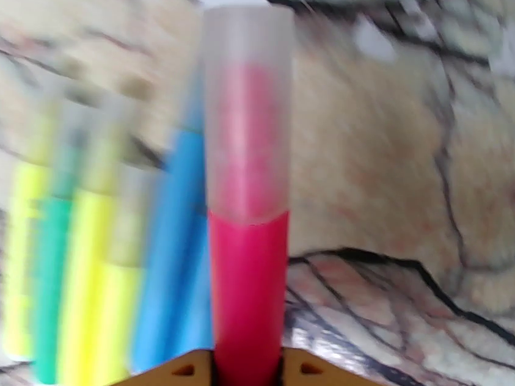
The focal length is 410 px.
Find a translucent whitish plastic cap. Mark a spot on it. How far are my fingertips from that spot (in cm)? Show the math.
Where the fingertips would meet: pixel (258, 336), depth: about 9.0 cm
Translucent whitish plastic cap: pixel (248, 43), depth: about 6.1 cm
Ahead = object depth - fingertip depth = 6.1 - 9.0 = -2.9 cm
Right of the fingertips: about -0.2 cm
Down from the fingertips: about -6.2 cm
Distance = sqrt(ahead^2 + right^2 + down^2) = sqrt((-2.9)^2 + (-0.2)^2 + (-6.2)^2) = 6.8 cm
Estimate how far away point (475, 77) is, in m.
0.125
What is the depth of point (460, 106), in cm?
12.6
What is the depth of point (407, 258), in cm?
12.8
